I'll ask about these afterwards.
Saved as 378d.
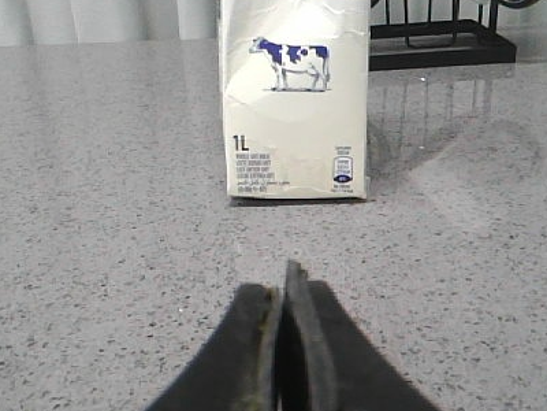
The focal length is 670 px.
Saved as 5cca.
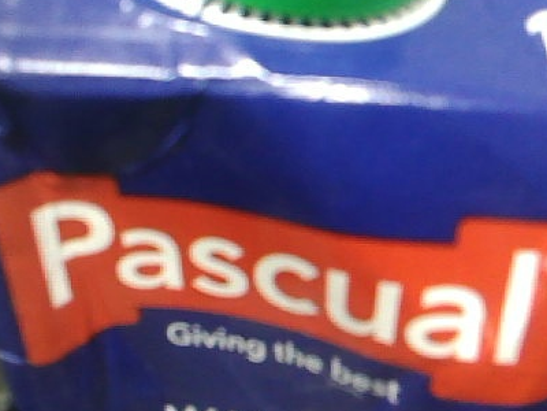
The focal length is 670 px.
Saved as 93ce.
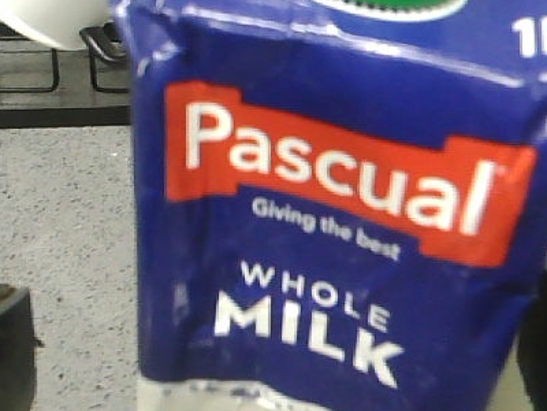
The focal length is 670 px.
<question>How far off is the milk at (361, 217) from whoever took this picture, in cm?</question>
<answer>8.1</answer>
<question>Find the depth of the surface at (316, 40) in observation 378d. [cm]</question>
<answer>31.8</answer>
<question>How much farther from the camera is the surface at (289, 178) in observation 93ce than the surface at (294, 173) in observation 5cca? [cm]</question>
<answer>2.9</answer>
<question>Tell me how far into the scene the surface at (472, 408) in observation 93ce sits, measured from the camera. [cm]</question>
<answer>9.3</answer>
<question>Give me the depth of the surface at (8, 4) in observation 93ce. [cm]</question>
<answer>34.7</answer>
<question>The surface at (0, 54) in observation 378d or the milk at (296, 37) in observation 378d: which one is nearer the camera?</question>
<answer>milk at (296, 37) in observation 378d</answer>
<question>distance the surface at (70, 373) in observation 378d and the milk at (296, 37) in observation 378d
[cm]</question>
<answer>17.9</answer>
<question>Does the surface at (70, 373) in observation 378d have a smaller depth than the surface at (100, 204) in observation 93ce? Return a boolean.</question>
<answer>True</answer>
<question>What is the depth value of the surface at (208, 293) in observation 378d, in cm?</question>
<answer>28.7</answer>
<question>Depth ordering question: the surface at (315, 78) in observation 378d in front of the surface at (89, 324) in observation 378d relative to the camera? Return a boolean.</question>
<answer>False</answer>
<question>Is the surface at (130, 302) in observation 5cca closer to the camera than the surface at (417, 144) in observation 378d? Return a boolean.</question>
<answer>True</answer>
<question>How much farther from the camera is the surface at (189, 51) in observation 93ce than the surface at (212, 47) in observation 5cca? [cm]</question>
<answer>2.4</answer>
